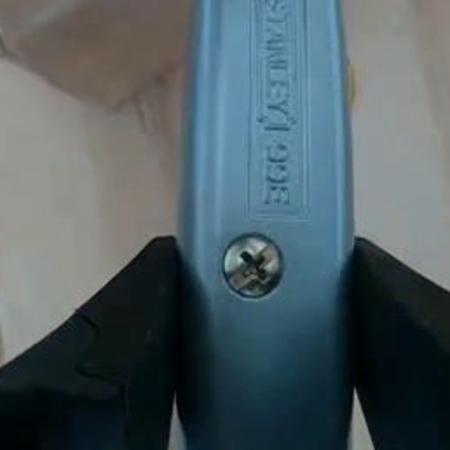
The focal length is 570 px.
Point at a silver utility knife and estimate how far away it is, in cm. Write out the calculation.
Position in the image: (267, 218)
Endpoints: (184, 169), (349, 169)
Span in pixels = 349 - 184 = 165 px
Real span ~ 2.7 cm
Distance = focal length * real span / span in pixels = 570 * 2.7 / 165 = 9.3 cm
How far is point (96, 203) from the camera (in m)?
0.220
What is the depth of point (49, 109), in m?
0.226
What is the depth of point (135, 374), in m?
0.062
